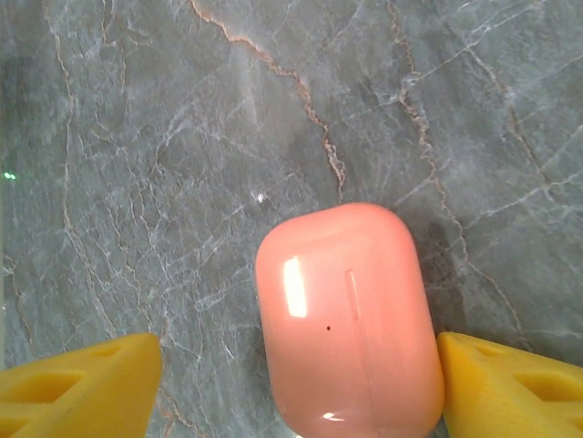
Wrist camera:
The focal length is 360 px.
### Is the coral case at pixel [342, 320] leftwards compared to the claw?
no

